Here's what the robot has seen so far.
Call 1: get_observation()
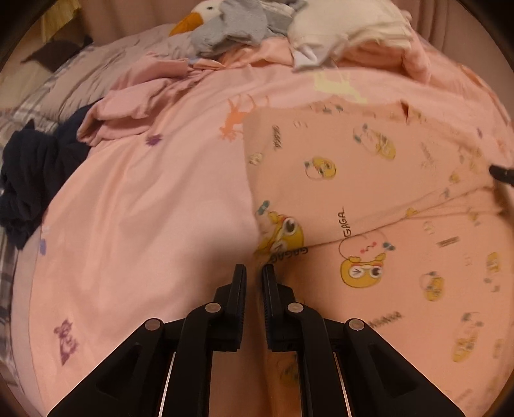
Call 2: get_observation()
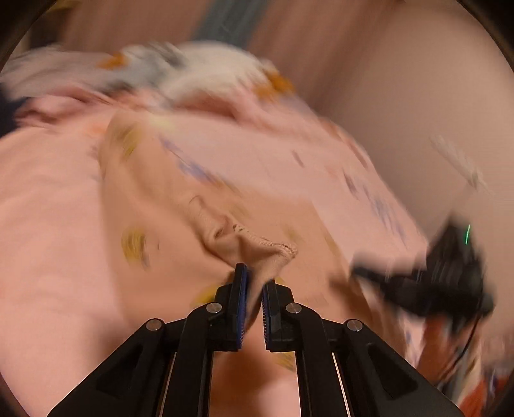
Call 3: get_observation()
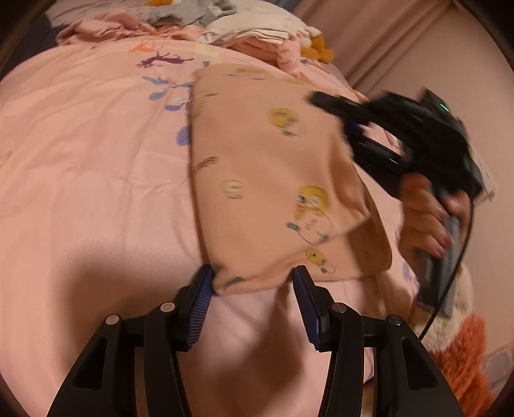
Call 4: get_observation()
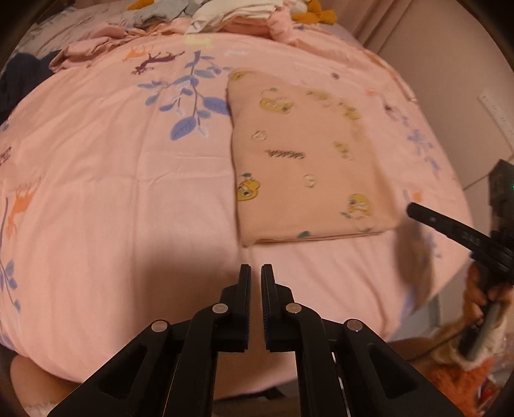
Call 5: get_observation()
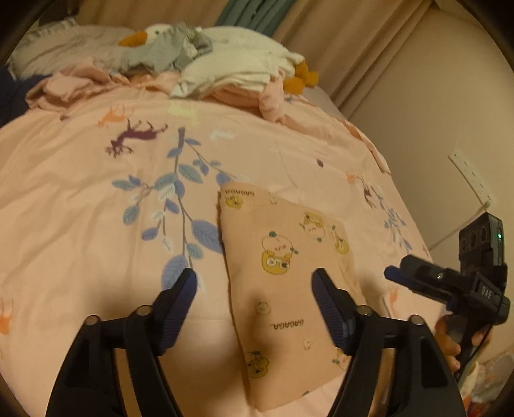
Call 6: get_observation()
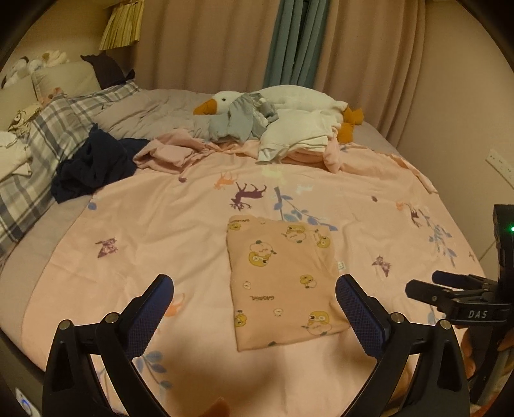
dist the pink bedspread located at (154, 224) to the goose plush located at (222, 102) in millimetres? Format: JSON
{"result_mm": 686}
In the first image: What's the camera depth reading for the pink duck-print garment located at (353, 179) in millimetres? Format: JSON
{"result_mm": 152}
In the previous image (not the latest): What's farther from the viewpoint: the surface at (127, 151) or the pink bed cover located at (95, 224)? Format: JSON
{"result": "surface at (127, 151)"}
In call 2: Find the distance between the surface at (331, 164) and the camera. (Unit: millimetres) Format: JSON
{"result_mm": 557}
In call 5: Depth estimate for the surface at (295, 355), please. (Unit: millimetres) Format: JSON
{"result_mm": 150}
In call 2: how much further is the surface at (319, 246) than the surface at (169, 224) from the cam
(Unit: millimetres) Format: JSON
{"result_mm": 64}
